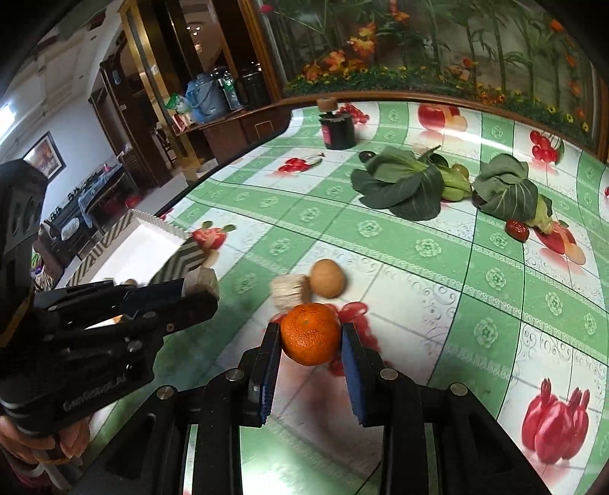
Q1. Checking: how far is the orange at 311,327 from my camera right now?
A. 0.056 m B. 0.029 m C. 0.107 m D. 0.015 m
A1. C.

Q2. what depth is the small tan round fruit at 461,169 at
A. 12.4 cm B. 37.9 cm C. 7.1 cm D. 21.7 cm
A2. D.

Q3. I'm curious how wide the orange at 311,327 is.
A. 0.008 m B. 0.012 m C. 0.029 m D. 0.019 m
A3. C.

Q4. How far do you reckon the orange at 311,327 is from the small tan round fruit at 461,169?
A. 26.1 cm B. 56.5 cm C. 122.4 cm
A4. A.

